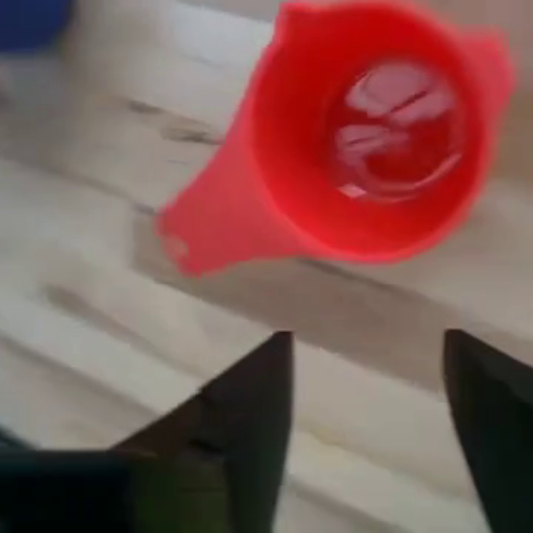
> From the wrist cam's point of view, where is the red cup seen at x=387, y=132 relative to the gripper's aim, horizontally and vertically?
12 mm to the right, 40 mm up
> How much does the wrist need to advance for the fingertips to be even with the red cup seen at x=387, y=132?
94 mm
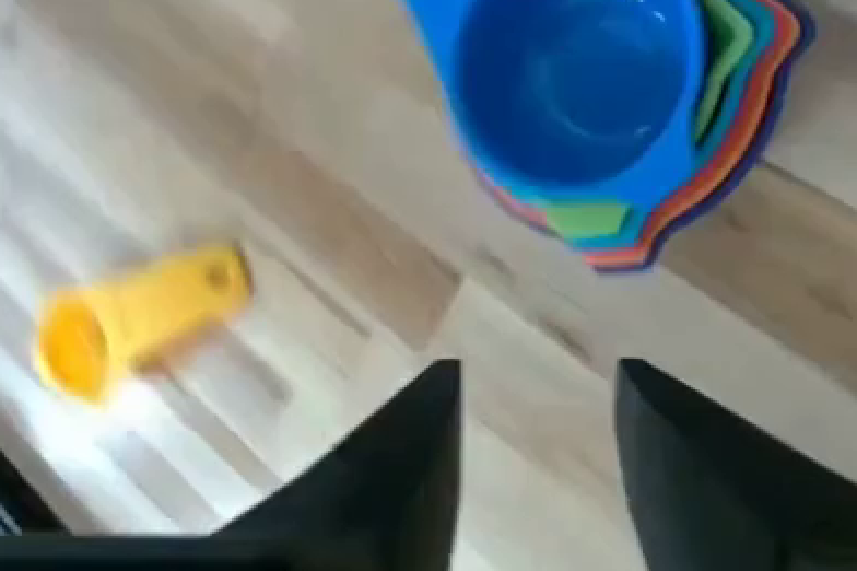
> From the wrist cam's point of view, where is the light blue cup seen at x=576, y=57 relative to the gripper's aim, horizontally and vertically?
12 mm to the right, 46 mm up
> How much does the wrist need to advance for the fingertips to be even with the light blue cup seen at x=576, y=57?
75 mm
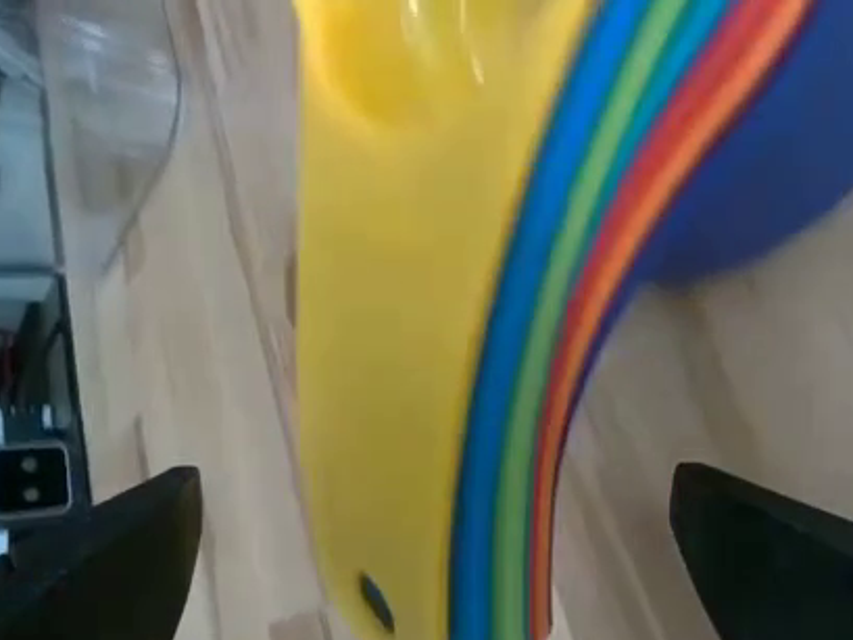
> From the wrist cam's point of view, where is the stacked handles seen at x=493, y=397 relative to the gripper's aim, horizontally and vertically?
3 mm to the right, 26 mm up
